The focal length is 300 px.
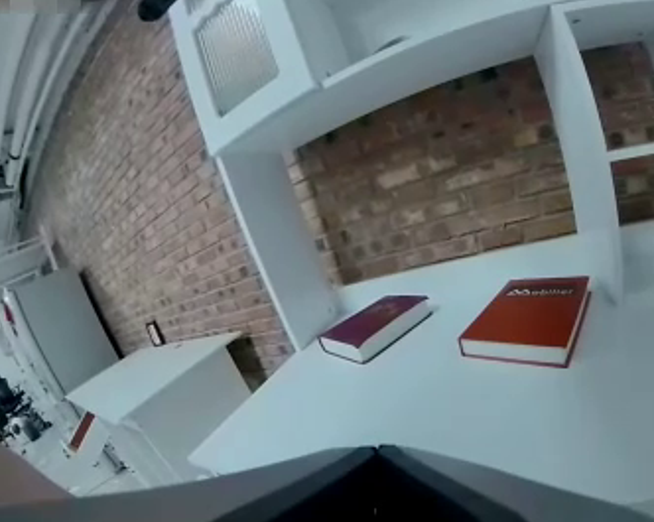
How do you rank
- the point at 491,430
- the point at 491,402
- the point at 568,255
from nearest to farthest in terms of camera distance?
the point at 491,430
the point at 491,402
the point at 568,255

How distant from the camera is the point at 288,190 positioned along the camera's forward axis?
838 mm

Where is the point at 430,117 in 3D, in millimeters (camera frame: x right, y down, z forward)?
(249, -370, 694)

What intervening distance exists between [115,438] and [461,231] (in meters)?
1.633

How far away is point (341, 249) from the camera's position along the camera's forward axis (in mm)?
924

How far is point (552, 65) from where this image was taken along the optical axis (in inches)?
15.66

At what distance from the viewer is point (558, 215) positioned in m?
0.599

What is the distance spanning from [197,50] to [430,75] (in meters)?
0.507

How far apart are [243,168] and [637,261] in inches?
35.87

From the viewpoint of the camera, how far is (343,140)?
0.821 metres

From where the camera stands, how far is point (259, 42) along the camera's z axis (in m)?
0.534

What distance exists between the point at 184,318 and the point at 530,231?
1541 millimetres

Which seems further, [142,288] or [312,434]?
[142,288]

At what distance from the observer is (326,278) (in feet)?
2.913

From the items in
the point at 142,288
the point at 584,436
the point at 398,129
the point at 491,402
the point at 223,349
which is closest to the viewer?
the point at 584,436

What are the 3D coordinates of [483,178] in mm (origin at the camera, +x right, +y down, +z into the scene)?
(382, -217, 672)

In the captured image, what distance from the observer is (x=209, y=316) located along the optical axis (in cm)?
135.4

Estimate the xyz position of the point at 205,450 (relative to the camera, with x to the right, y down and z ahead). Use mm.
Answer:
(-221, 318, 445)

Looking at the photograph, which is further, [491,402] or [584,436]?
[491,402]

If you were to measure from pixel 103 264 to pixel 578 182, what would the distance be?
236.8cm

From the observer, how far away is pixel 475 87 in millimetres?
620

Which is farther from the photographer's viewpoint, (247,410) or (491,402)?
(247,410)

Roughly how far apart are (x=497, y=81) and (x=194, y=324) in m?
1.547
